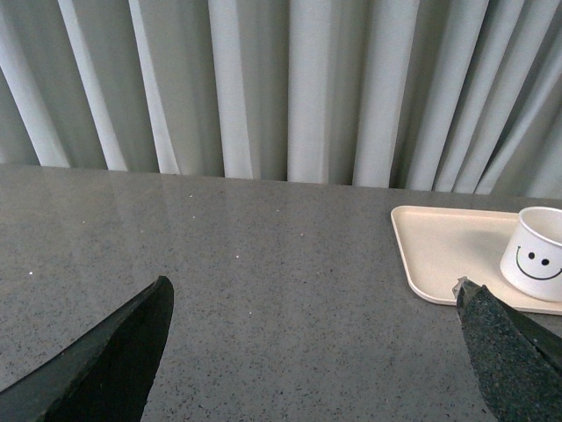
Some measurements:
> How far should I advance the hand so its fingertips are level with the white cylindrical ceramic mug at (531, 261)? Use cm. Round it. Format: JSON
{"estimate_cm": 25}
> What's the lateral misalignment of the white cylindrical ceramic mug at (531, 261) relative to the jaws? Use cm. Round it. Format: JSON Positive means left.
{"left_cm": -29}
